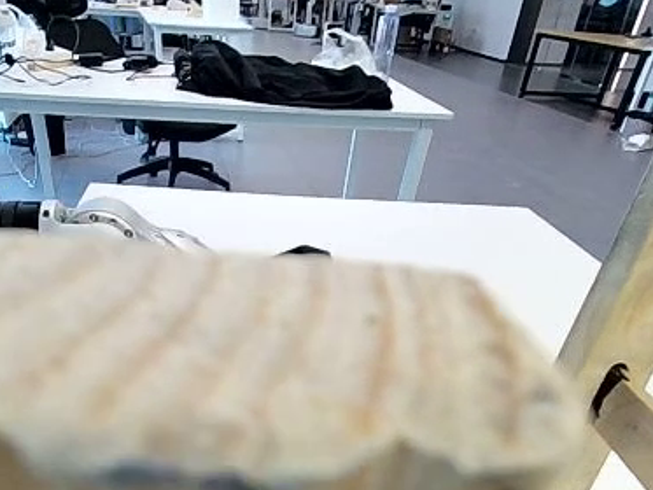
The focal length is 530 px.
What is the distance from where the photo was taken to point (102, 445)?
1.56 inches

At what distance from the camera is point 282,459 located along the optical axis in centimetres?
4.2

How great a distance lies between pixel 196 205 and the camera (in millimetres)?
808

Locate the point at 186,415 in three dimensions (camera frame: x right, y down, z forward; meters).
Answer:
(-0.012, 0.014, 0.042)

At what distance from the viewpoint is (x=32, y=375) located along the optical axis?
1.65 inches

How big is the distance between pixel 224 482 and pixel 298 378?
1.2cm

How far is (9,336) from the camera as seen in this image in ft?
0.147

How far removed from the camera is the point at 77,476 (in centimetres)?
3.9

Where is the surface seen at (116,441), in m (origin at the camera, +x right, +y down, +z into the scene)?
(-0.017, 0.016, 0.040)

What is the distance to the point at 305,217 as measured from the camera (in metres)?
0.799

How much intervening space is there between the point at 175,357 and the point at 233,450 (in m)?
0.011

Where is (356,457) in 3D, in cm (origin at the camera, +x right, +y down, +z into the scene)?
(0.3, 1.8, 4.3)

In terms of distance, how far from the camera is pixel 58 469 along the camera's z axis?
0.128 ft

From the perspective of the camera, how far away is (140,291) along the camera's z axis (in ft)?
0.177
